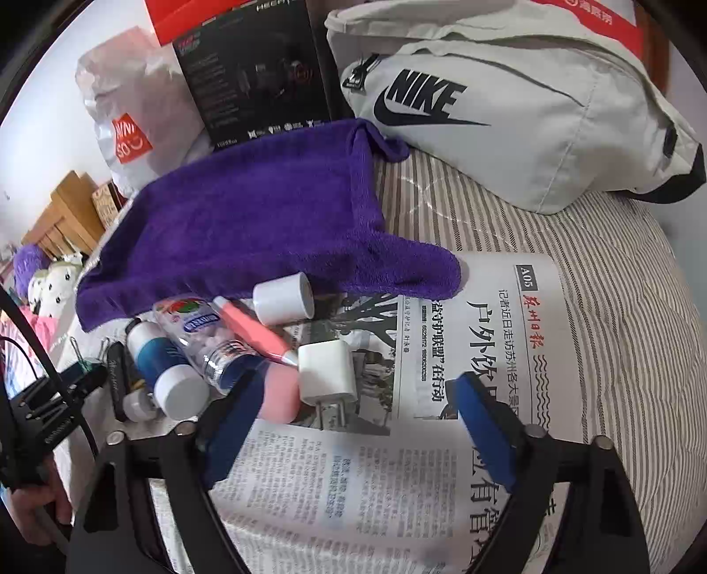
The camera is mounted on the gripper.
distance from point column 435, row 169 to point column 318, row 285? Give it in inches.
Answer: approx 7.1 inches
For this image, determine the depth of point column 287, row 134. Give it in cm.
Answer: That's 26.7 centimetres.
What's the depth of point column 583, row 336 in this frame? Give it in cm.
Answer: Maybe 13.7 centimetres.
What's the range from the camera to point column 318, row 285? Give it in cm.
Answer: Maybe 17.2 centimetres.
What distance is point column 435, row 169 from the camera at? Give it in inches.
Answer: That's 9.8 inches.
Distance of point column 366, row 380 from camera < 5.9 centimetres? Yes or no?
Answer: No
